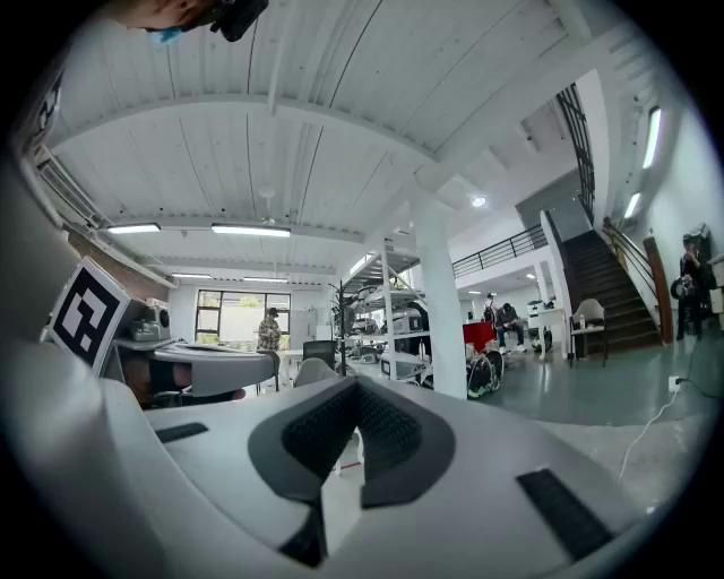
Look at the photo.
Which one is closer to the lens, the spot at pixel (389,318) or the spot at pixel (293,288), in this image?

spot at pixel (389,318)

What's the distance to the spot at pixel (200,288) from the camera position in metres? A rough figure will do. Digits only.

4.0

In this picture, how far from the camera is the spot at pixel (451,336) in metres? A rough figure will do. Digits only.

1.3

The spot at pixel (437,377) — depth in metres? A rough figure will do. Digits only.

1.4

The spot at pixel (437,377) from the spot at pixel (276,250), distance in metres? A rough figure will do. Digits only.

3.5

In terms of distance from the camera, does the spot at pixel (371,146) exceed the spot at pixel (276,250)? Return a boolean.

false

